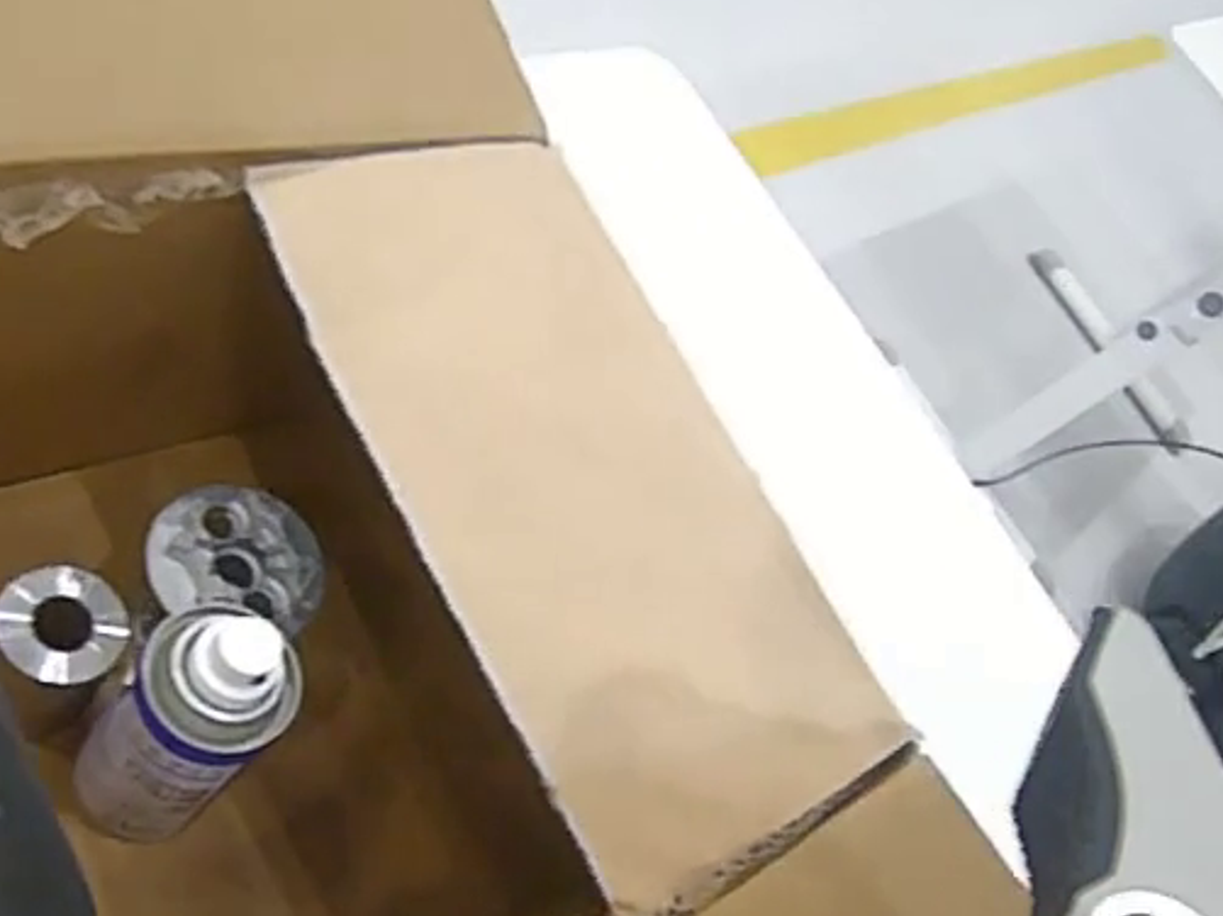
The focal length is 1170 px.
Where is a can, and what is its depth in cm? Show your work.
Position in the image: (210, 695)
Endpoints: (124, 684), (245, 766)
Size in the image = √((245 − 124)² + (766 − 684)²) = 146 px
Actual size ≈ 3.9 cm
Depth = focal length × actual size / size in the image = 1170 × 3.9 / 146 = 31.3 cm
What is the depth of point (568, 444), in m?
0.344
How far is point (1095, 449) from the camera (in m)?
2.139
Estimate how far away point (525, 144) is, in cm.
38.6
